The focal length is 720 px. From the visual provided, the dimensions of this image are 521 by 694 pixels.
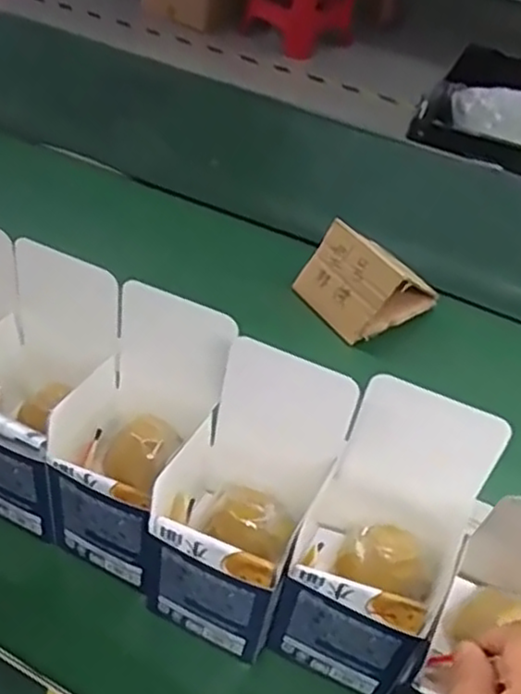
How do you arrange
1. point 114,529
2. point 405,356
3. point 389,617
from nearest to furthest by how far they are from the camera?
point 389,617, point 114,529, point 405,356

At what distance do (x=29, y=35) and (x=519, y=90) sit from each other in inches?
77.81

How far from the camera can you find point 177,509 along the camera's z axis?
43.8cm

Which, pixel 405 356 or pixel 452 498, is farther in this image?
pixel 405 356

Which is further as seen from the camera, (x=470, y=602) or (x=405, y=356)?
(x=405, y=356)

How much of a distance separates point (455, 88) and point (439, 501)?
7.904 ft

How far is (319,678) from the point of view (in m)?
0.449

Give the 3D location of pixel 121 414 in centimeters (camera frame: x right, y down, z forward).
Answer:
(-10.1, 5.0, 50.9)

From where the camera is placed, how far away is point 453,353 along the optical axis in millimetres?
790

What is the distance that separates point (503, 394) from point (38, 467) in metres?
0.537

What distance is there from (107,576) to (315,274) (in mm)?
389

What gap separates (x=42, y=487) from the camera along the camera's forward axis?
0.455m

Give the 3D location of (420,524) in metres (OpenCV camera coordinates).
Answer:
(0.098, 0.110, 0.442)

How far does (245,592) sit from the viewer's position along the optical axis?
405 mm

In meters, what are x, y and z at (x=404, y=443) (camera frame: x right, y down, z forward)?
(0.085, 0.059, 0.428)

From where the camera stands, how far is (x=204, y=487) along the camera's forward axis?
48.6 centimetres

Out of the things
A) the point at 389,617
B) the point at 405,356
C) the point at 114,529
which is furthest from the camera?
the point at 405,356

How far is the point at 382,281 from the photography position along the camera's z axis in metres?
0.691

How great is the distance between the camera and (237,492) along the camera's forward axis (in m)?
0.441

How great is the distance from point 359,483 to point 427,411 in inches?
2.98

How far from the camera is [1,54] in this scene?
1.027 metres

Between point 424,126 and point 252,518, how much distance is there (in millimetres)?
1931
